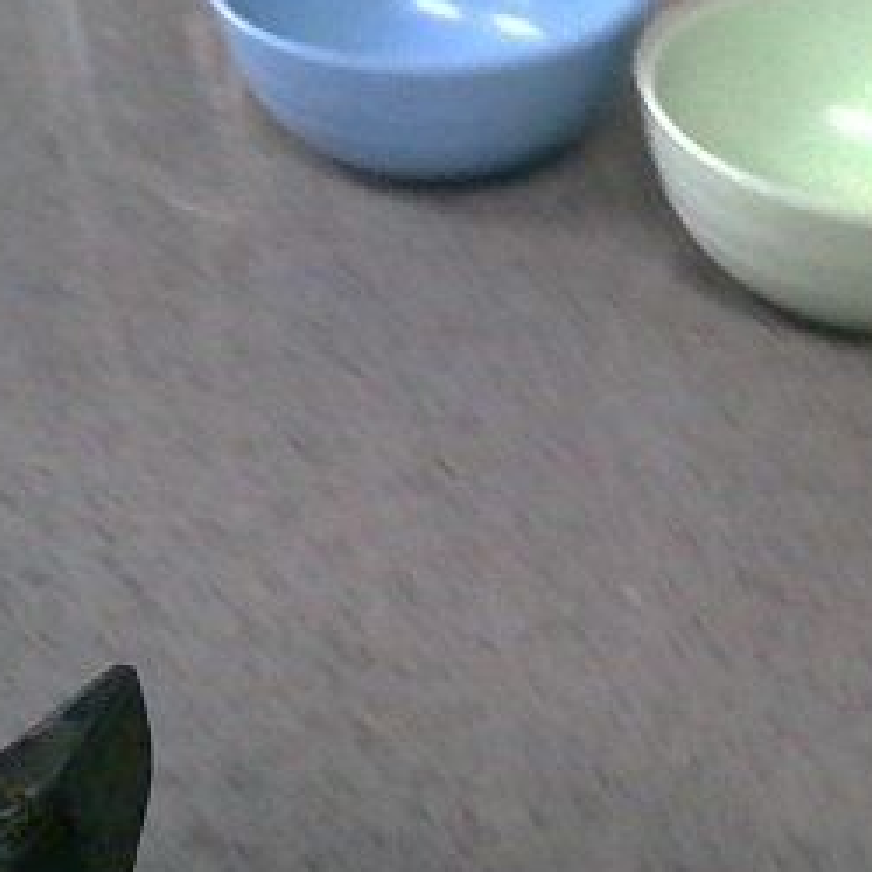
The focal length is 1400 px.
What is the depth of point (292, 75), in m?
0.377
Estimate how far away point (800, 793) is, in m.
0.269
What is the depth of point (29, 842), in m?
0.079
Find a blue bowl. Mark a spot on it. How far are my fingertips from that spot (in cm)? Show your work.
Where the fingertips would meet: at (695, 708), depth ≈ 10.0 cm
Blue bowl: at (432, 26), depth ≈ 47.8 cm
Ahead = object depth − fingertip depth = 47.8 − 10.0 = 37.8 cm
Right of the fingertips ≈ -6.0 cm
Down from the fingertips ≈ -14.9 cm
Total distance = √(ahead² + right² + down²) = √(37.8² + (-6.0)² + (-14.9)²) = 41.1 cm
